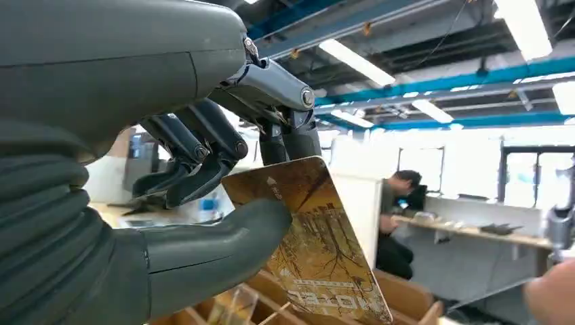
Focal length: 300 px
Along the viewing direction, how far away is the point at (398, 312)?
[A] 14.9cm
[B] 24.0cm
[B] 24.0cm
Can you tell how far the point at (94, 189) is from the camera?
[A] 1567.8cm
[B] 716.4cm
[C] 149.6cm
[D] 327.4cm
[C] 149.6cm
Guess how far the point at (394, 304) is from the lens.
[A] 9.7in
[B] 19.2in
[A] 9.7in
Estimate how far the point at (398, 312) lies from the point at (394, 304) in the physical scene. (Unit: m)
0.008m
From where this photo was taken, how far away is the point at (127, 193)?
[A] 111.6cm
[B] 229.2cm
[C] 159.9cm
[C] 159.9cm
